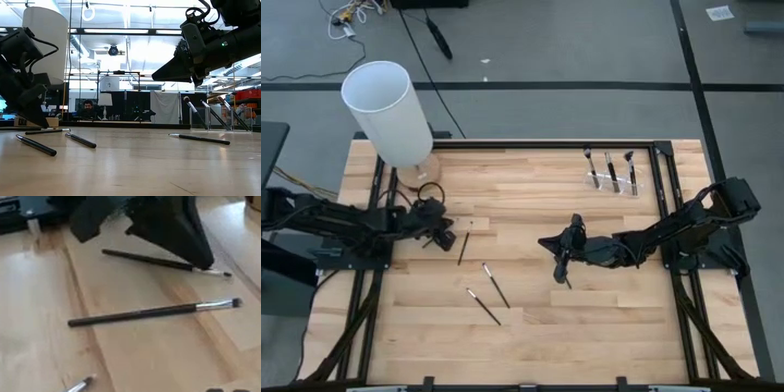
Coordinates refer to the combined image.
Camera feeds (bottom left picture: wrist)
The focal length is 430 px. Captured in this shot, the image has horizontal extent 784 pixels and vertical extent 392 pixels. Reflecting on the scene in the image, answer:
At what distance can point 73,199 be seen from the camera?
0.534 metres

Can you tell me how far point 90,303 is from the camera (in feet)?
1.250

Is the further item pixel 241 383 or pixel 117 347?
pixel 117 347

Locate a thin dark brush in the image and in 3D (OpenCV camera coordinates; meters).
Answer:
(146, 261), at (0.017, -0.031, 0.430)

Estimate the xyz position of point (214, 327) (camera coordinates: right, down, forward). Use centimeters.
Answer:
(6.5, 2.6, 32.7)

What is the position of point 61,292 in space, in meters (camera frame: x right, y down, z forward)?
(-0.061, -0.001, 0.405)

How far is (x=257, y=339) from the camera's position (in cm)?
30.8

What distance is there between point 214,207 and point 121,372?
299 millimetres

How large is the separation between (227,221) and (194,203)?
0.359 feet

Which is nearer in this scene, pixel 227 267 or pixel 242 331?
pixel 242 331

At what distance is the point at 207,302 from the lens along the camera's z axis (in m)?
0.358

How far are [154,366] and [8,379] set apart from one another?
103 millimetres

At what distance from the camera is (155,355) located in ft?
1.016

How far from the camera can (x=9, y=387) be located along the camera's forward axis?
1.001 feet

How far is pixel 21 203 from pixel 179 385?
0.350 meters

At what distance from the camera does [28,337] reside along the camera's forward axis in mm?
351

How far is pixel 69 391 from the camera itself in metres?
0.289

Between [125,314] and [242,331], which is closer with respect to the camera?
[242,331]
